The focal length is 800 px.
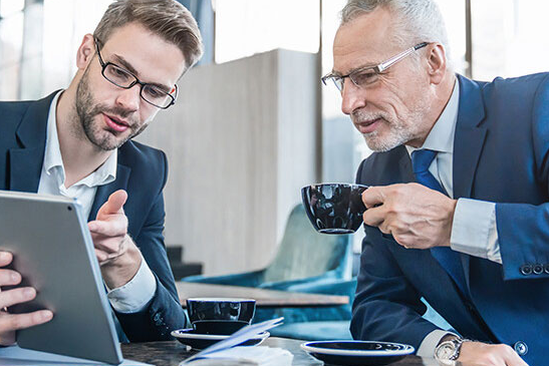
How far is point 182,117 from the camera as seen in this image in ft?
22.2

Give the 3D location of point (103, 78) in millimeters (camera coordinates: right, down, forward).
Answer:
(-378, -231, 1773)

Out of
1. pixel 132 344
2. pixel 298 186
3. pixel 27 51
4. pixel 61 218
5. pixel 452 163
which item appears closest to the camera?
pixel 61 218

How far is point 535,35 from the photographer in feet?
14.5

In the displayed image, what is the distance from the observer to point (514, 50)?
179 inches

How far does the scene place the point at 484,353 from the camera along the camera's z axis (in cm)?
133

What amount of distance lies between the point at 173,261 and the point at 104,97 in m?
4.85

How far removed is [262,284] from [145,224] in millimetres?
2636

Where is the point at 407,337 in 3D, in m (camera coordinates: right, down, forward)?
(0.24, 0.28, 1.49)

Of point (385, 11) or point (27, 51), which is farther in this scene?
point (27, 51)

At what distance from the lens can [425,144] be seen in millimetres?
1717

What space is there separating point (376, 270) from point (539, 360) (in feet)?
1.28

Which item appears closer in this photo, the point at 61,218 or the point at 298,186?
the point at 61,218

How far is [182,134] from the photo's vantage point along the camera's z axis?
6.75m

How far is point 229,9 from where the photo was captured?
700cm

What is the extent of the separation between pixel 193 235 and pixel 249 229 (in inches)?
29.5

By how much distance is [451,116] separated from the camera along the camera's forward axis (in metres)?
1.72

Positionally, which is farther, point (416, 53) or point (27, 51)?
point (27, 51)

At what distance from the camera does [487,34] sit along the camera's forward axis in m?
4.76

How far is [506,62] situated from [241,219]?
2.30 m

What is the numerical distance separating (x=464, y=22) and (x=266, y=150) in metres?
1.70

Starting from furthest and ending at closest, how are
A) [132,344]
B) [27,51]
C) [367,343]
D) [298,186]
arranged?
[27,51] → [298,186] → [132,344] → [367,343]

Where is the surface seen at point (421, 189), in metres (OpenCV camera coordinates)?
(0.24, 0.01, 1.35)
